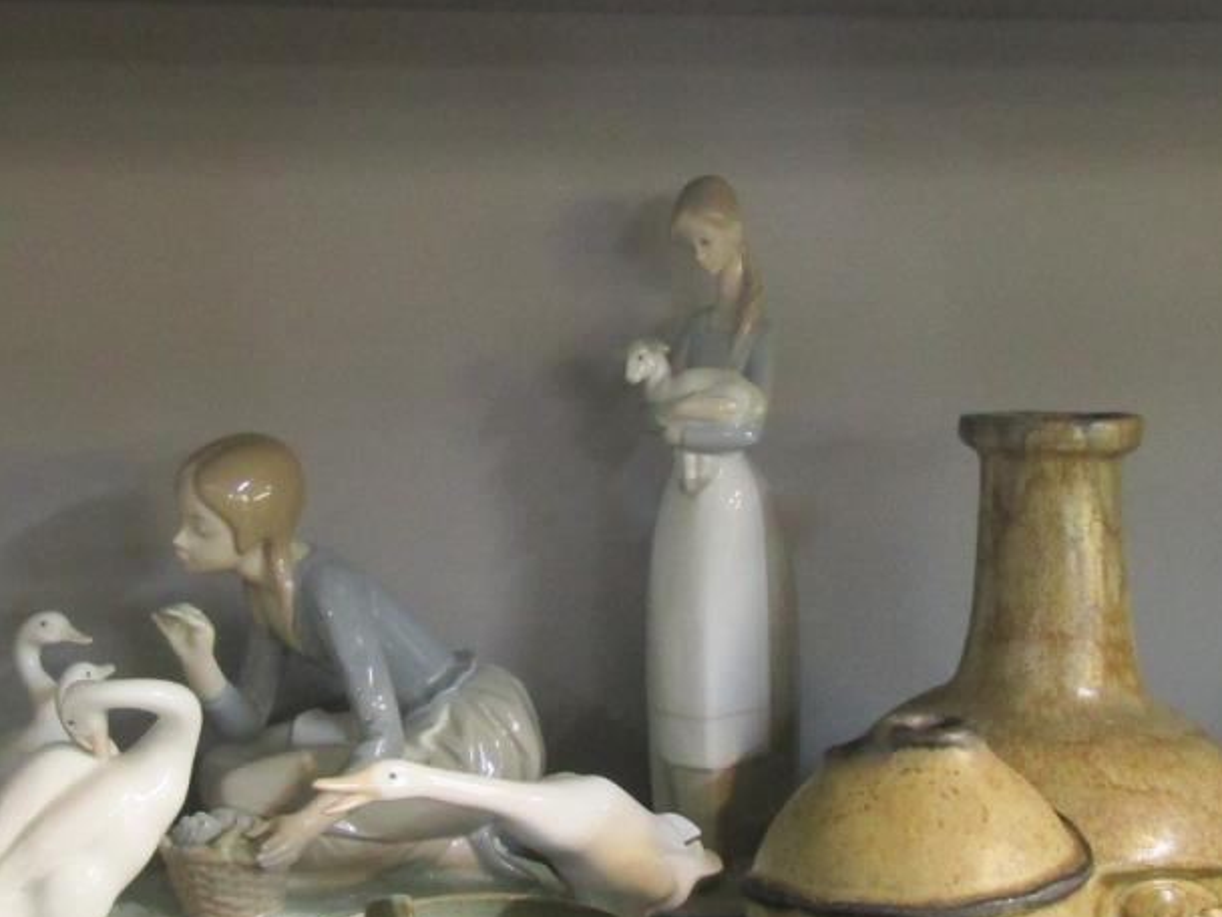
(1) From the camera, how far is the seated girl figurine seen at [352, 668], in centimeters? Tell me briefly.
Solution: The range from the camera to the seated girl figurine seen at [352, 668] is 76.7 centimeters.
